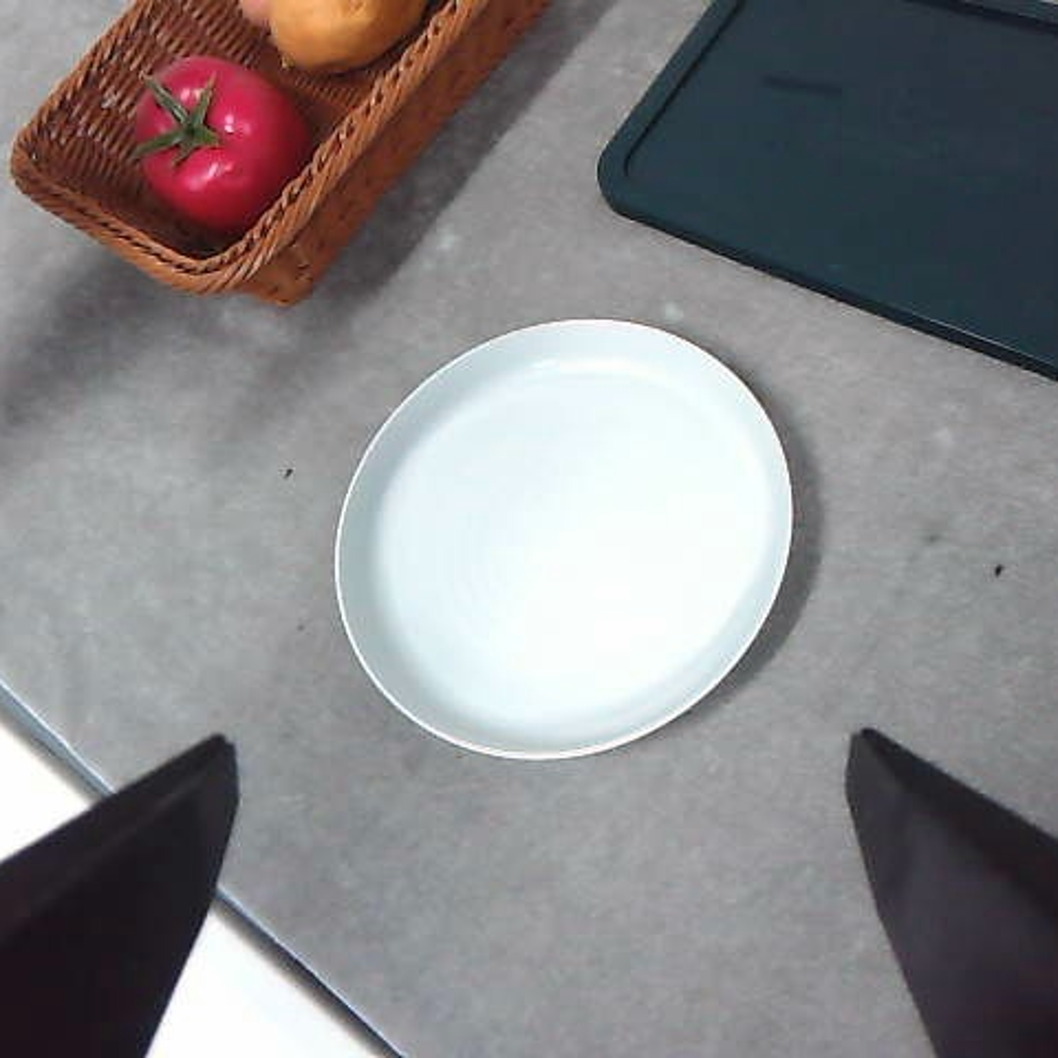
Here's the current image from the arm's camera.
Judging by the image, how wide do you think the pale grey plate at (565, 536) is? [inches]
About 7.4 inches, judging by the image.
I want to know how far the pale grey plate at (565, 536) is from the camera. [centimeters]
It's roughly 40.4 centimeters from the lens.
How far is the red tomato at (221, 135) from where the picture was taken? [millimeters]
Estimated at 454 millimeters.
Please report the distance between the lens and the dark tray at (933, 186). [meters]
Somewhere near 0.415 meters.
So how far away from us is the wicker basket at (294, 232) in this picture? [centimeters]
Somewhere near 44.1 centimeters.
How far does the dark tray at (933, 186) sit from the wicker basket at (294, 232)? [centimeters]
About 27.4 centimeters.
